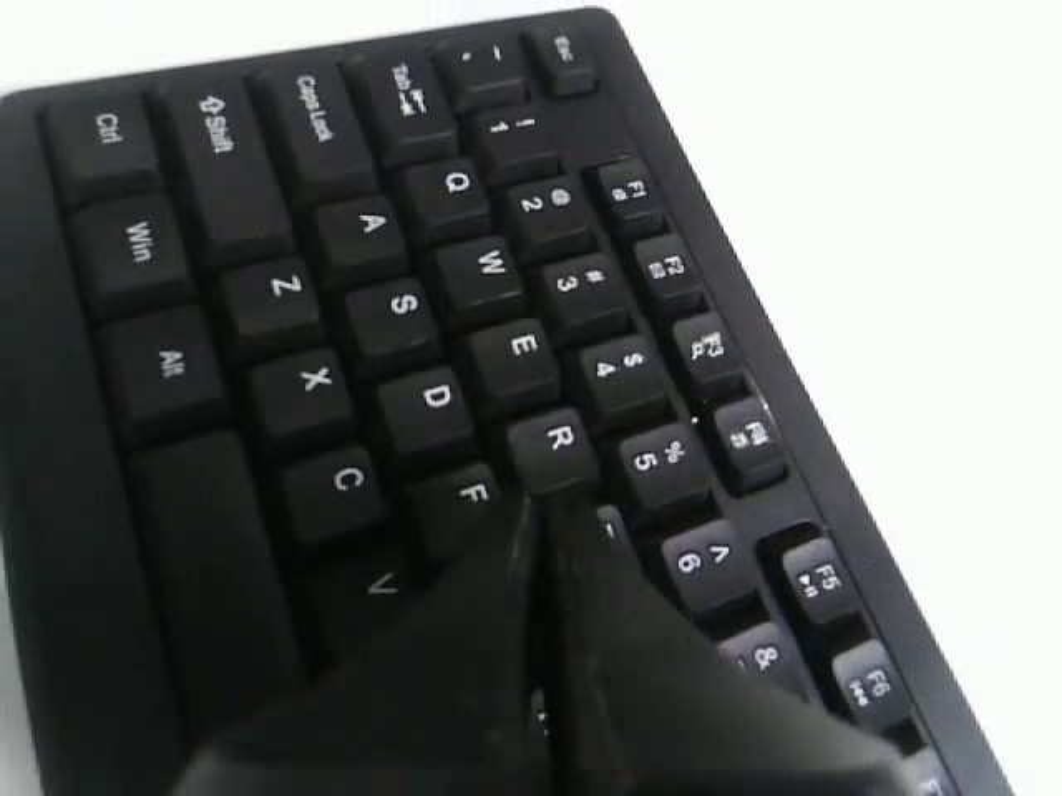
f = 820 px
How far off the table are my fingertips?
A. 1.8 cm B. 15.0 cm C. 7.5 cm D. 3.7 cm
D
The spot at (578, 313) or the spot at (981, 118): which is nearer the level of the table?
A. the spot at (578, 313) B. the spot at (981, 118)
B
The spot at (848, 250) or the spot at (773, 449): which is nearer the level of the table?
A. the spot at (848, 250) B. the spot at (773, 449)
A
